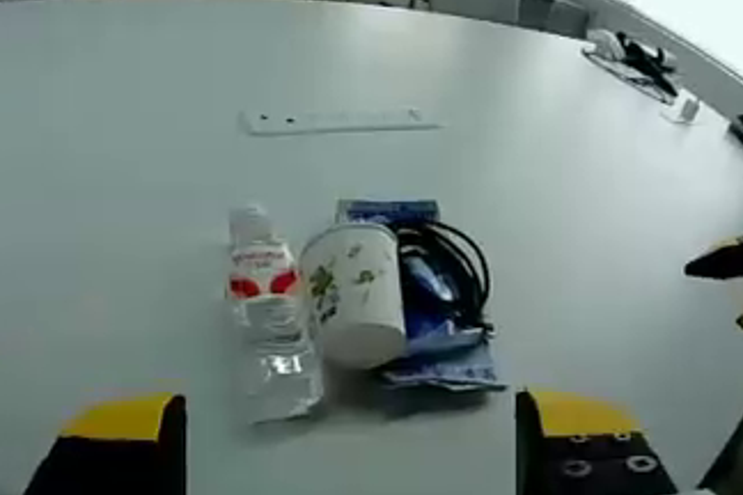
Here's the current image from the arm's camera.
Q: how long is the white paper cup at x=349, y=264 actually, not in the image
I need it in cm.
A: About 9.7 cm.
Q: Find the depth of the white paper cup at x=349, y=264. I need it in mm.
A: About 307 mm.
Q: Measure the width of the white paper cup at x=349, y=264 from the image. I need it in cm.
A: About 5.7 cm.
